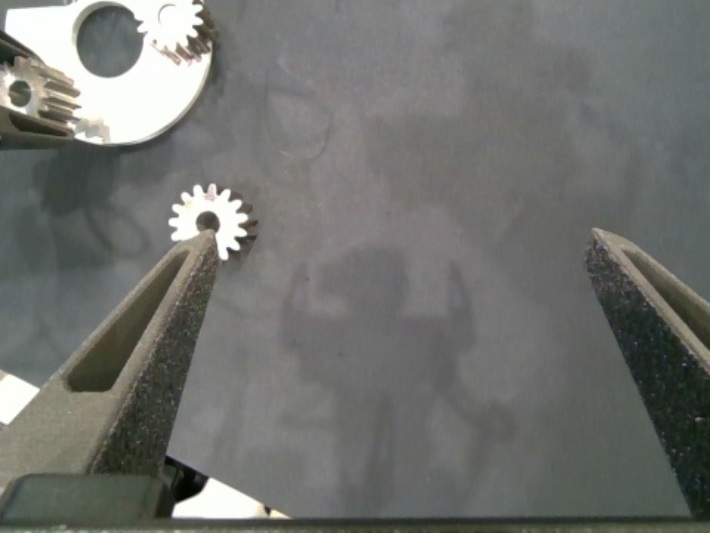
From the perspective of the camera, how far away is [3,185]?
338mm

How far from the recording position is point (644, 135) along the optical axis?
0.322 m

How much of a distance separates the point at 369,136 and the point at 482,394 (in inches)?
7.67

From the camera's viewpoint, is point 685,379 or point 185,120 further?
point 185,120

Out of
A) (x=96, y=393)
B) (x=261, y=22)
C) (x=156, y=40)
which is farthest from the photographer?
(x=261, y=22)

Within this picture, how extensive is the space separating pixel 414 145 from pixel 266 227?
0.116m

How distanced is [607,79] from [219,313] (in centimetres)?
30.9

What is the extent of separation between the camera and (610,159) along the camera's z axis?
323 millimetres

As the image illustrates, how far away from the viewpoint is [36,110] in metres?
0.284

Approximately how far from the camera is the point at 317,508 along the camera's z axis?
342mm

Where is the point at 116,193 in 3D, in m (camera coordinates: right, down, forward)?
(-0.167, -0.051, 0.336)

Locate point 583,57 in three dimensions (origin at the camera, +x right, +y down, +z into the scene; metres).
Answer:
(0.154, -0.141, 0.320)

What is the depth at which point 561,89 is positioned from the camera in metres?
0.322

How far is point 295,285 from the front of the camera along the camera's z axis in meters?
0.335

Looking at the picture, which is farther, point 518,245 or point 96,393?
point 518,245

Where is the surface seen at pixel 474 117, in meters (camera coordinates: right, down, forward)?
(0.081, -0.101, 0.325)

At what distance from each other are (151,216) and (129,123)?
64 mm

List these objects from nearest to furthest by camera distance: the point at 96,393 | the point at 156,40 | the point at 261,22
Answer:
the point at 96,393 < the point at 156,40 < the point at 261,22

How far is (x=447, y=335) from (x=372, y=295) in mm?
59

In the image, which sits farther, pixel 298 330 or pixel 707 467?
pixel 298 330

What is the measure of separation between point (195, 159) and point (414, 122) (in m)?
0.153

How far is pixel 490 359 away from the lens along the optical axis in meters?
0.333

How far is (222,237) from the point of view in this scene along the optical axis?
0.322 m
